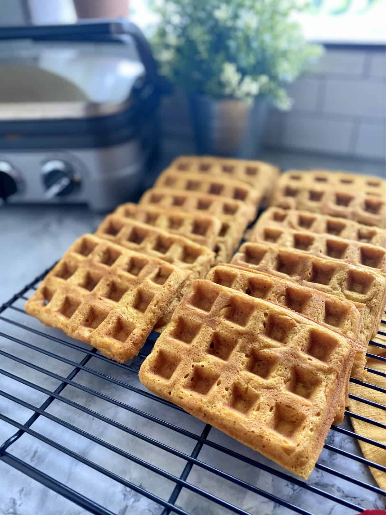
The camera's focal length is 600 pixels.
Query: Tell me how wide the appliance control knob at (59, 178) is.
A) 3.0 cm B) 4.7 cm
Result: B)
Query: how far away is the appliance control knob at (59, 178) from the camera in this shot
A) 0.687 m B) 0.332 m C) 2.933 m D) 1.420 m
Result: A)
